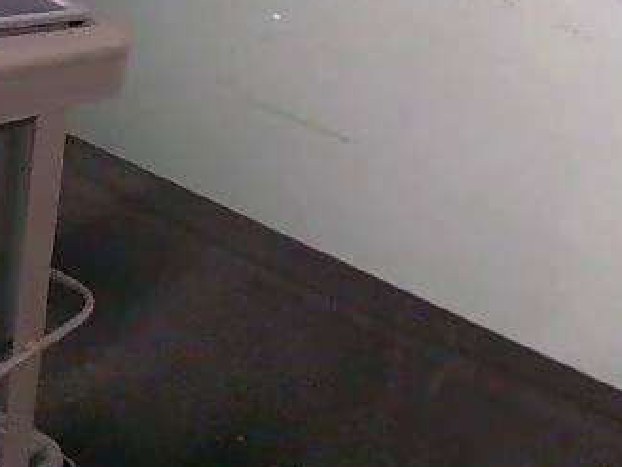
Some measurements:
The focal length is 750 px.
I'm trying to figure out if the point at (556, 217) or the point at (283, 196) is closer to the camera. Which? Reply in plain English.
Answer: The point at (556, 217) is nearer.
Judge whether the point at (621, 278) lies more than 100 centimeters away from the camera.
Answer: Nope.
40 centimeters: is the point at (495, 327) farther than that from the camera?
Answer: Yep.
Compare the depth of the point at (289, 107) and the point at (526, 388). Which is farther? Reply in plain English.
Answer: The point at (289, 107) is further away.
Tell me how far into the scene the point at (201, 363) sits, measured from the camera. In centimeters, please. Reply in plain English.
Answer: Maybe 33.5 centimeters.
What's the straight distance from the point at (289, 107) over to the point at (556, 217), in centimeters? Reply in plain English.
Answer: It comes to 28.1 centimeters.
